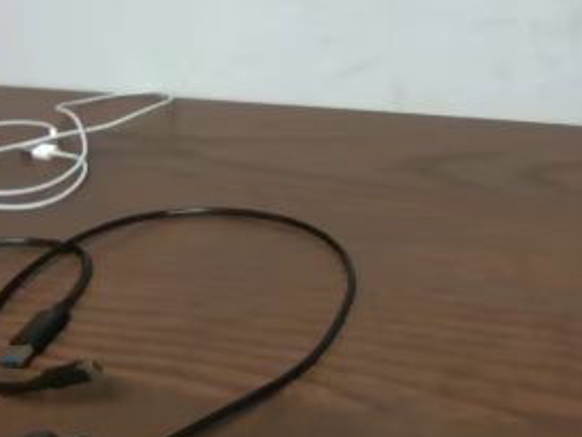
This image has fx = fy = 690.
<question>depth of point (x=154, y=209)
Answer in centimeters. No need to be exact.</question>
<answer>49 centimeters.</answer>
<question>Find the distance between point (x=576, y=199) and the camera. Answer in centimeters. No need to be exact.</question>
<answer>47 centimeters.</answer>
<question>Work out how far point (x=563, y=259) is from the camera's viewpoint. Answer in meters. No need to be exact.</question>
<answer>0.41 meters.</answer>
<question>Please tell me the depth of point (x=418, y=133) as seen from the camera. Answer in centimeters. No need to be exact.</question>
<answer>58 centimeters.</answer>
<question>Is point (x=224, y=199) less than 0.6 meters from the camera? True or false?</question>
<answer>True.</answer>
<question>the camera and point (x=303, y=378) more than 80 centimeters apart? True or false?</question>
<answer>False.</answer>
